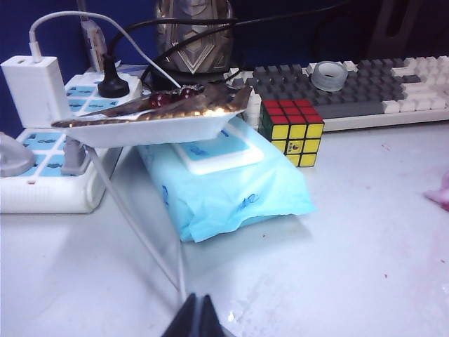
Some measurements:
How far would my fingertips travel in a straight line to get to the blue packet? Answer in m.

Something like 0.157 m.

